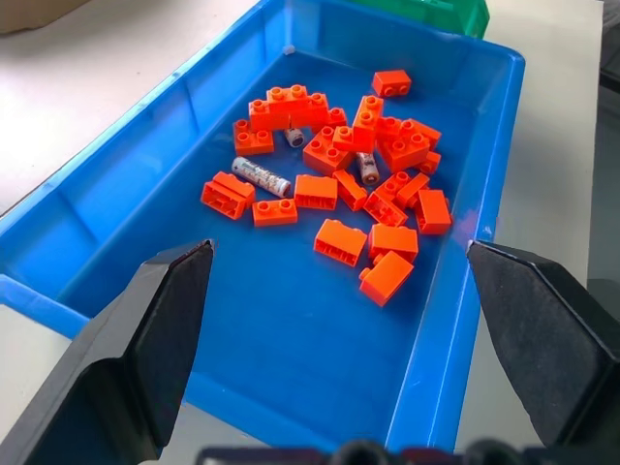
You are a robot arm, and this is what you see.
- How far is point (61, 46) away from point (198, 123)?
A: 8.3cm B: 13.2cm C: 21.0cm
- C
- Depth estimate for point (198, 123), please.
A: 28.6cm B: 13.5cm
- A
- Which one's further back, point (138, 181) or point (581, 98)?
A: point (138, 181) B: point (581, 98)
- B
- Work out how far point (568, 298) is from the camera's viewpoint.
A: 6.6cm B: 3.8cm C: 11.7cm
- A
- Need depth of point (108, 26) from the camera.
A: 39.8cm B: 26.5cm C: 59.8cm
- A
